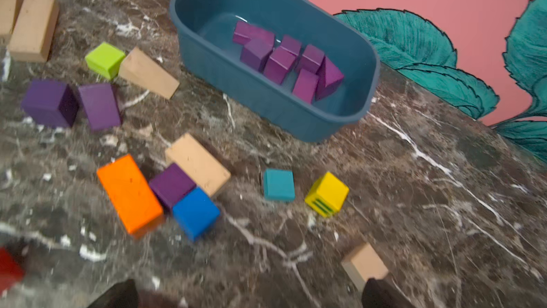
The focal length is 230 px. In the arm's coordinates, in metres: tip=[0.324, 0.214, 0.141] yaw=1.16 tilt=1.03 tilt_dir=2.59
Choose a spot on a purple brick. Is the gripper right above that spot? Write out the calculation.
Purple brick: pixel (49, 103)
Going straight down, the gripper lands at: (213, 302)
Gap right in the picture ≈ -0.164 m
Gap up in the picture ≈ 0.141 m
Picture right, in the arm's axes = (cos(yaw), sin(yaw)) = (cos(1.16), sin(1.16)) = (0.399, 0.917)
Picture up, in the arm's axes = (-sin(yaw), cos(yaw)) = (-0.917, 0.399)
Move = gap right * picture right + gap up * picture up = -0.164 * (0.399, 0.917) + 0.141 * (-0.917, 0.399) = (-0.195, -0.094) m
Goal = tip + move = (0.324, 0.214) + (-0.195, -0.094) = (0.129, 0.120) m
Distance to move = sqrt((-0.195)^2 + (-0.094)^2) = 0.216 m
Lined up (within 0.02 m)? 0.216 >= 0.02, so no
